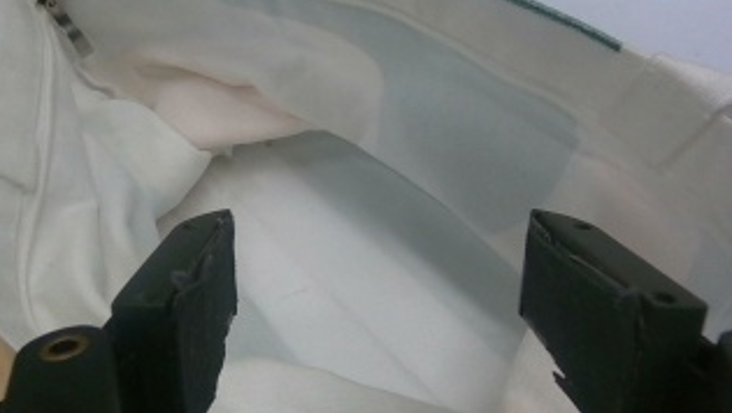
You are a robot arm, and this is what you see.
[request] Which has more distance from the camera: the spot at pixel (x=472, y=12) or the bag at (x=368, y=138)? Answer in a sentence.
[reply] My answer is the bag at (x=368, y=138).
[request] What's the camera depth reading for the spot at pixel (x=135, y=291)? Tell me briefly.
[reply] Looks like 0.071 m.
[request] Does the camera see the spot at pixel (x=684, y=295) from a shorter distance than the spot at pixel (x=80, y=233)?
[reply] Yes.
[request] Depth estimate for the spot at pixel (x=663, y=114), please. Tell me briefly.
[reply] Roughly 0.148 m from the viewpoint.
